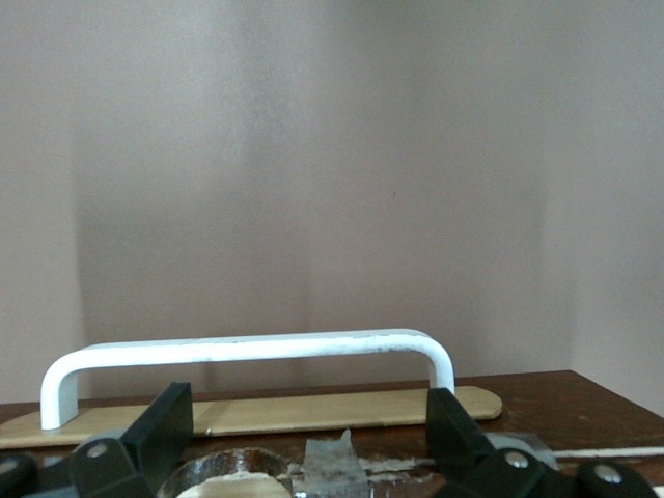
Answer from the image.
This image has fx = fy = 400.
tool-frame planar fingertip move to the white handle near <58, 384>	left: 11 cm; up: 0 cm
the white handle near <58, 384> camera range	17 cm
